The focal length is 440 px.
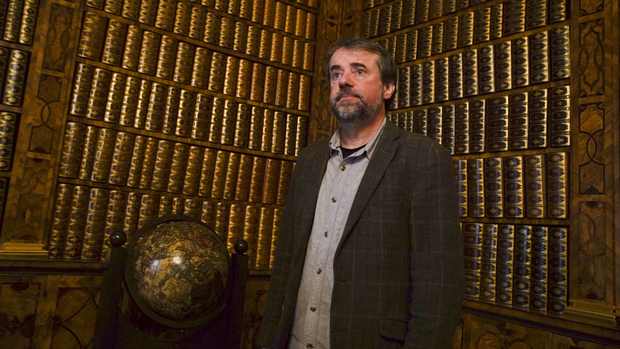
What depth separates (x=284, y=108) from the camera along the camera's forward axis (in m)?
3.83

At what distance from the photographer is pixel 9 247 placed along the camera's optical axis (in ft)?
9.07

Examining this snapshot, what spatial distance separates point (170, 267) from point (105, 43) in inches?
72.5

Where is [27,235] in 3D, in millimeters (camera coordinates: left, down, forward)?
(1802, 390, 2832)

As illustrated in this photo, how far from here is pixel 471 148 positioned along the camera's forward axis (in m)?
3.07

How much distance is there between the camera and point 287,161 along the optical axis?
3.80 meters

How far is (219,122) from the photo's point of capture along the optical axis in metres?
3.55

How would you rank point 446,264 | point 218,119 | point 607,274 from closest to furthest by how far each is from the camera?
point 446,264 → point 607,274 → point 218,119

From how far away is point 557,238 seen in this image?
260 centimetres

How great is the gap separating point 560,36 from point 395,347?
2.37m

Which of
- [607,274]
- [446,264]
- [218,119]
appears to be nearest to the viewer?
[446,264]

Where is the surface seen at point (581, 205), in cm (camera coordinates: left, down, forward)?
(-155, 18, 253)

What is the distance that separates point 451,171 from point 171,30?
9.08 feet

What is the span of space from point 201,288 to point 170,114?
1542 millimetres

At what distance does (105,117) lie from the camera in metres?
3.15

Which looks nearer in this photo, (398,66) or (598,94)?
(598,94)

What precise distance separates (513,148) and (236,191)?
204 cm

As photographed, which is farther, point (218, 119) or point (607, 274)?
point (218, 119)

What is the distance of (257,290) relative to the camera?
3438 millimetres

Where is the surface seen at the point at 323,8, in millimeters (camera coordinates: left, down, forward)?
(-124, -1533, 4109)

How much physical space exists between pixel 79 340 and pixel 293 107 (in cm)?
236

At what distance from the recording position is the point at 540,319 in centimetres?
249

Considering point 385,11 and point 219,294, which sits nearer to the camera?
point 219,294
